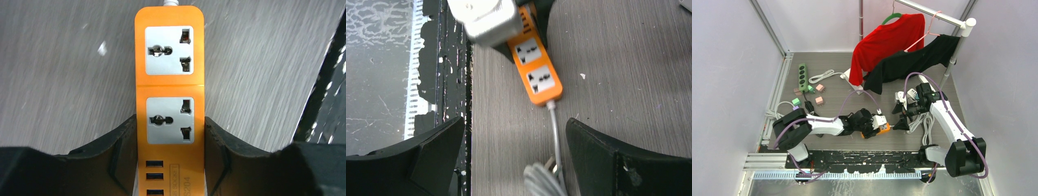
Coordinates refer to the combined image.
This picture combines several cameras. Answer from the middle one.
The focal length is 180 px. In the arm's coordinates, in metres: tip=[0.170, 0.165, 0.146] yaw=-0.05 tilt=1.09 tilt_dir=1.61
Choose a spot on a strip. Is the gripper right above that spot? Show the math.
Strip: pixel (537, 73)
Where the gripper would land: (529, 129)
Offset right in the picture ≈ 0.017 m
Offset up in the picture ≈ 0.077 m
Picture right, in the arm's axes = (cos(yaw), sin(yaw)) = (cos(-0.05), sin(-0.05)) = (0.999, -0.050)
Picture up, in the arm's axes = (-sin(yaw), cos(yaw)) = (0.050, 0.999)
Move = offset right × picture right + offset up × picture up = 0.017 × (0.999, -0.050) + 0.077 × (0.050, 0.999) = (0.021, 0.076) m
Target = tip + move = (0.170, 0.165) + (0.021, 0.076) = (0.191, 0.241) m
Distance to move = √(0.021² + 0.076²) = 0.079 m
Lined up (within 0.02 m)? 0.079 ≥ 0.02, so no
